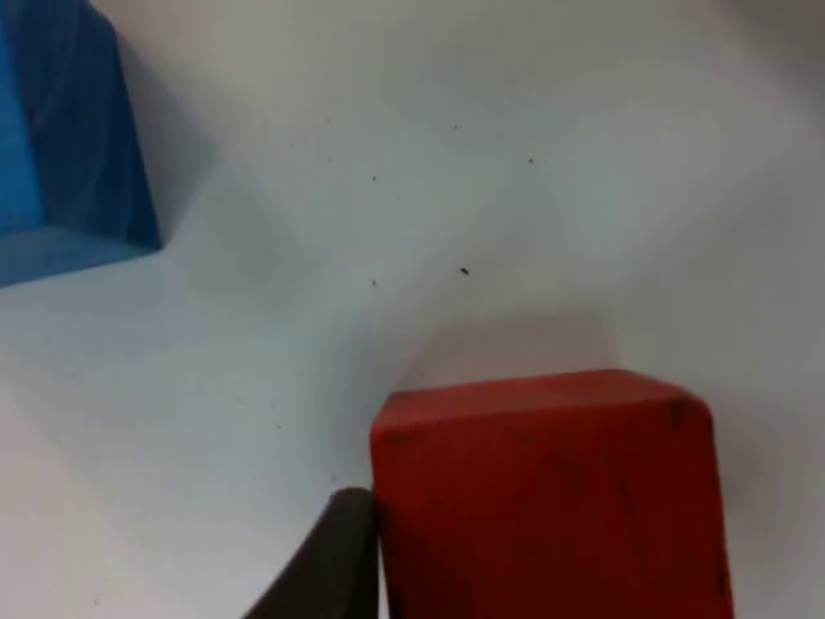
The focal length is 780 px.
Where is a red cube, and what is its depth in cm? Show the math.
Location: (548, 495)
Opposite edges: (379, 512), (719, 490)
Size in pixels = √((719 - 379)² + (512 - 490)²) = 341 px
Real size ≈ 4.9 cm
Distance = focal length × real size / size in pixels = 780 × 4.9 / 341 = 11.2 cm
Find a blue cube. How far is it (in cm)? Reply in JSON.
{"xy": [58, 143], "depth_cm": 12.6}
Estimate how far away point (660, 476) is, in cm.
11.3
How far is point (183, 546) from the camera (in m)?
0.163
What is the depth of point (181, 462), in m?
0.163
